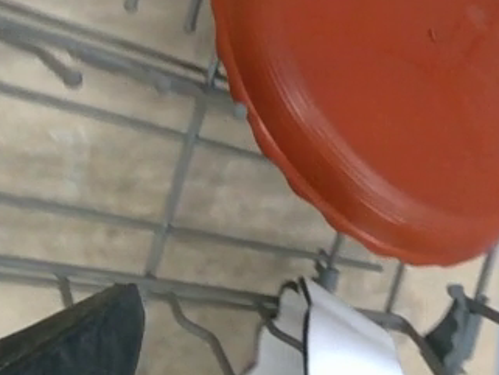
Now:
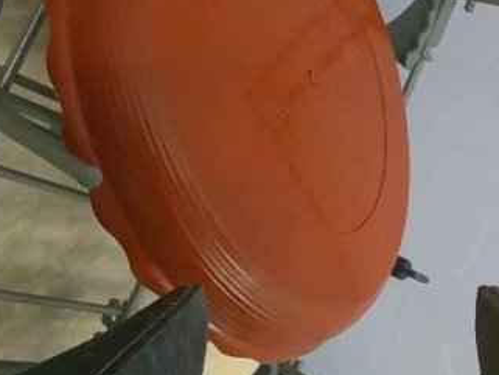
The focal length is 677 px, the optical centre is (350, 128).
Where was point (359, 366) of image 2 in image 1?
out of view
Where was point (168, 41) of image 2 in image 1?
[297, 15]
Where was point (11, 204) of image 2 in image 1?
[238, 179]
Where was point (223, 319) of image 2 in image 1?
[370, 221]
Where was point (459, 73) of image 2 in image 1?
out of view
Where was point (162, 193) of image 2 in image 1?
[304, 123]
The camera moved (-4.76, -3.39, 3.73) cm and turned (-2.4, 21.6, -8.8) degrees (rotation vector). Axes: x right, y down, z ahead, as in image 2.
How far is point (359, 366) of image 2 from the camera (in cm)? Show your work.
Same point in image 1: out of view, so can't triangulate
Depth: about 46.8 cm
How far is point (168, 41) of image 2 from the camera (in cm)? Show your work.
Same point in image 1: (297, 15)
Lens distortion: small
Without the rotation = (297, 15) rotated by (2.4, -21.6, 8.8) degrees = (42, -57)
Shift in x = 42 - 168 = -126 px
Pixels from centre = 42 - 350 = -308 px
Depth = (focal length * move right - pixels from centre * move ahead) / shift = (677 * (-4.76) - (-308) * 3.73) / (-126) = (-3222.52 - (-1148.84)) / (-126) = -2073.68 / (-126) = 16.5 cm
